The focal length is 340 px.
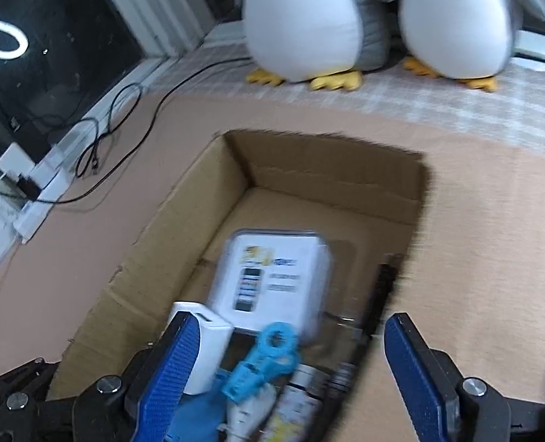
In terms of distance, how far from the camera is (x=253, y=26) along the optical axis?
356mm

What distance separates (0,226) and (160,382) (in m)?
0.532

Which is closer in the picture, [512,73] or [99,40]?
[512,73]

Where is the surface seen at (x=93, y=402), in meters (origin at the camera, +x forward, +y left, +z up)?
(0.066, 0.044, -0.044)

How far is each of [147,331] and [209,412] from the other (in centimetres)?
8.7

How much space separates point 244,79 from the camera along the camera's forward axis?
44.3cm

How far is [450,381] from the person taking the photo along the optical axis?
7.3 cm

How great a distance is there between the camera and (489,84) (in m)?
0.276

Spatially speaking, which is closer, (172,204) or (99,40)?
(172,204)

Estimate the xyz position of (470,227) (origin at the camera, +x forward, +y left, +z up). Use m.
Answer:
(0.209, -0.138, -0.004)

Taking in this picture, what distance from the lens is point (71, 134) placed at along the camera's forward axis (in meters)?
0.522

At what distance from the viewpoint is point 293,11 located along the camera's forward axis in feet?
1.012

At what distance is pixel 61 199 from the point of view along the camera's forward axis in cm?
44.9

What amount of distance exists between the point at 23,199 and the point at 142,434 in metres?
0.532

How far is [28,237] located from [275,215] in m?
0.405

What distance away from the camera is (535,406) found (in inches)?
2.35

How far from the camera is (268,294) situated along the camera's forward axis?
0.201 m

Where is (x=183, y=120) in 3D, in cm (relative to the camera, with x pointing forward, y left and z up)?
(43.0, 11.9, 13.4)

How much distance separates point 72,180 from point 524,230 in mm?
565

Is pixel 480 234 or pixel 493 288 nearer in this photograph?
pixel 493 288

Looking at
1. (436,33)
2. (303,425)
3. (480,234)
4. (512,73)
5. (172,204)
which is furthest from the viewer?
(512,73)

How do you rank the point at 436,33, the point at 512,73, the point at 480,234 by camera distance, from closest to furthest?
the point at 480,234 → the point at 436,33 → the point at 512,73

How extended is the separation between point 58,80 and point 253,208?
0.481 metres
